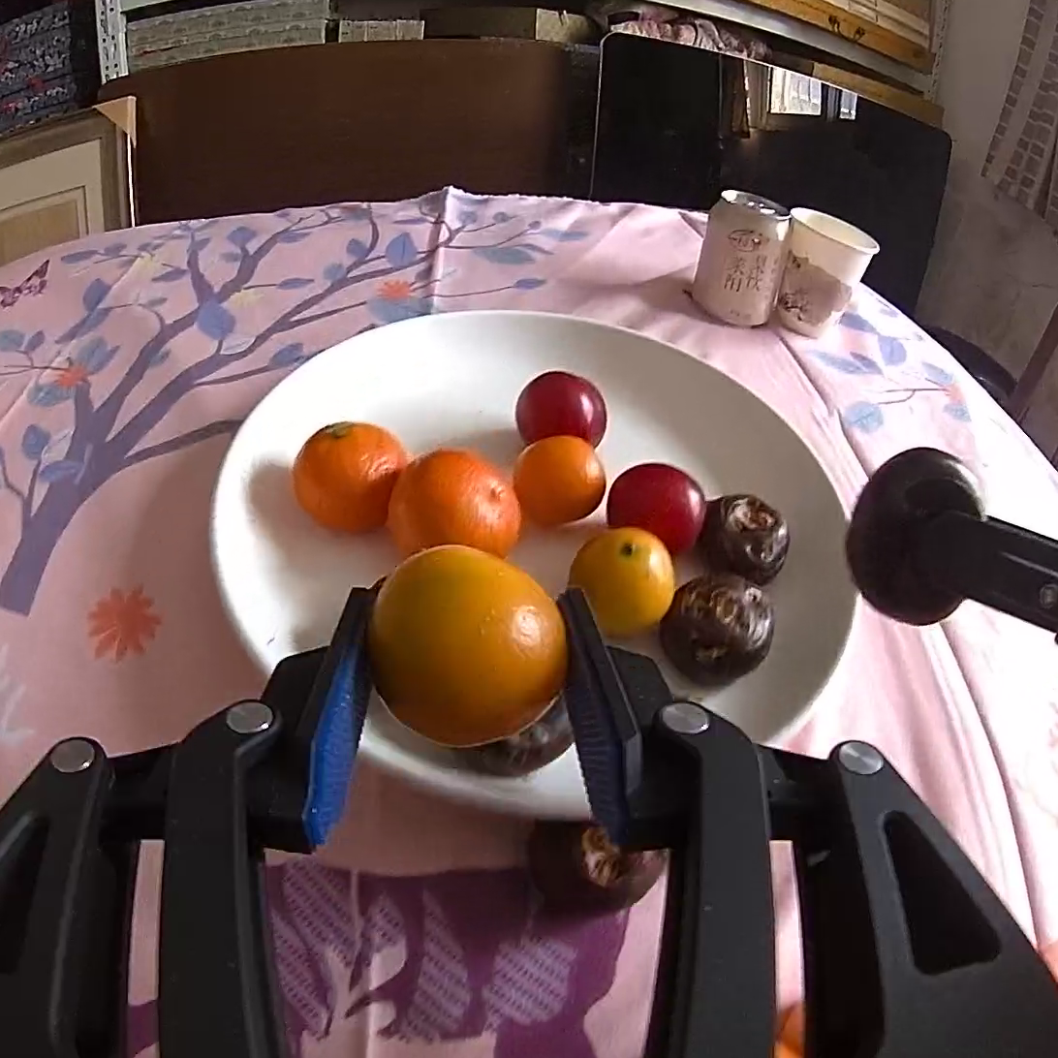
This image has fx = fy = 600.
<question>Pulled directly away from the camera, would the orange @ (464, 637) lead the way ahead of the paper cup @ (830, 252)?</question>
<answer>No</answer>
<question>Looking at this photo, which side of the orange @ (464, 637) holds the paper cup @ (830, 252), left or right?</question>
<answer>Right</answer>
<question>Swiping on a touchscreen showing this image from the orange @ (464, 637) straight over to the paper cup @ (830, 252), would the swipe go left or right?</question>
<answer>Right</answer>
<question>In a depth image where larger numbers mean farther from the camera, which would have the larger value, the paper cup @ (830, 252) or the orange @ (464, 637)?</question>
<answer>The paper cup</answer>
